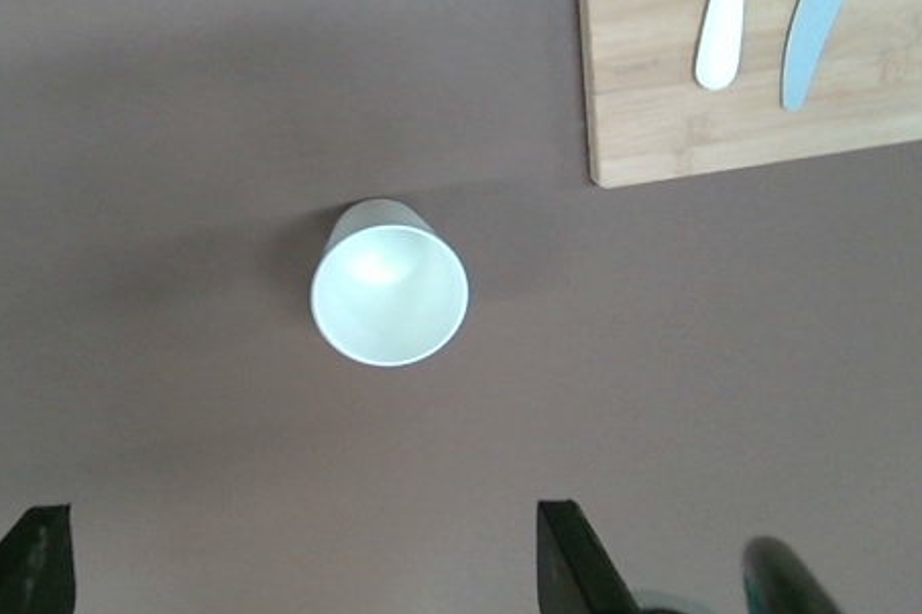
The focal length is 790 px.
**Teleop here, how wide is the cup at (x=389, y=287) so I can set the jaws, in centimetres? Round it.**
8 centimetres

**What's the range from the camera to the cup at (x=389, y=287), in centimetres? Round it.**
47 centimetres

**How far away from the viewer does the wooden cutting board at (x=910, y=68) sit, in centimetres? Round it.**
43 centimetres

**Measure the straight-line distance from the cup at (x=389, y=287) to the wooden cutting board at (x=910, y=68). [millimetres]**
314 millimetres

